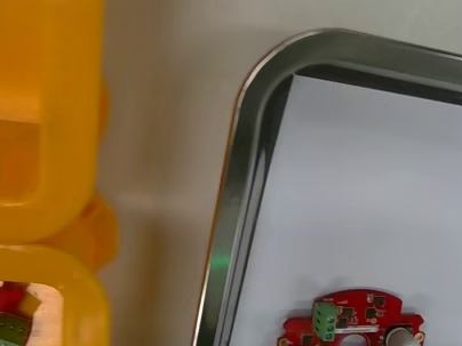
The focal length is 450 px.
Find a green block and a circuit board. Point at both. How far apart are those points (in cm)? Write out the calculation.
Green block: at (325, 316), depth ~ 24.6 cm
Circuit board: at (337, 337), depth ~ 25.9 cm
Difference in the image plane ~ 1.9 cm
Depth difference = 25.9 - 24.6 = 1.3 cm
Total distance = sqrt(difference in the image plane**2 + depth difference**2) = sqrt(1.9**2 + 1.3**2) = 2.3 cm
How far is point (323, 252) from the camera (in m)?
0.242
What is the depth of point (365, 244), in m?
0.245
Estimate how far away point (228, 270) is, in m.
0.207
